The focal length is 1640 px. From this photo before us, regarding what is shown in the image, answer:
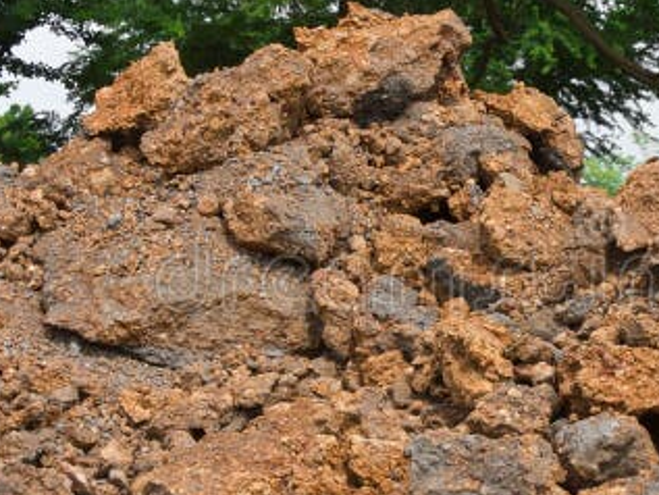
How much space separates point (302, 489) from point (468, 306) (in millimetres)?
1233

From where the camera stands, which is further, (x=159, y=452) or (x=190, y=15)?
(x=190, y=15)

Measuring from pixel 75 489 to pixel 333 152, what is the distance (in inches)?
82.4

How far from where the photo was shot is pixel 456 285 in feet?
22.8

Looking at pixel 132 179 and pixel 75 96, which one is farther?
pixel 75 96

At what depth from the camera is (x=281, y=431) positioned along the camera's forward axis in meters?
6.28

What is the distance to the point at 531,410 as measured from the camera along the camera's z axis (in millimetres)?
5957

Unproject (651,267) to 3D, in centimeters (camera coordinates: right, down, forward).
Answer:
(130, 8, 658)

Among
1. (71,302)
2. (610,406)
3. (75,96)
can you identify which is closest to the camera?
(610,406)

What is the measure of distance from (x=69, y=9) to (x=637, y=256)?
19.7 ft

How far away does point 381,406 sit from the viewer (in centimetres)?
637

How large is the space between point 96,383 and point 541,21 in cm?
848

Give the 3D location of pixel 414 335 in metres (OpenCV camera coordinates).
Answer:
(0.35, 0.36, 6.64)

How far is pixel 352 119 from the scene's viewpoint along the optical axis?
7.78 meters

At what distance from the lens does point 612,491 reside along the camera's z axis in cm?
556

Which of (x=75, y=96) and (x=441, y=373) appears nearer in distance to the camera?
(x=441, y=373)

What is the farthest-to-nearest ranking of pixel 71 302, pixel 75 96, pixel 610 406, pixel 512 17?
pixel 512 17, pixel 75 96, pixel 71 302, pixel 610 406

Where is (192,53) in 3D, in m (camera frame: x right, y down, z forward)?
(-1.22, -1.74, 14.88)

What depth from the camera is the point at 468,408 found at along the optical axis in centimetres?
618

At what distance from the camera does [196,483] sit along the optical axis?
19.9 ft

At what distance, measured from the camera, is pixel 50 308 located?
714 centimetres

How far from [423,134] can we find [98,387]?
198cm

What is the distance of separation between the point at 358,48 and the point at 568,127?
3.70ft
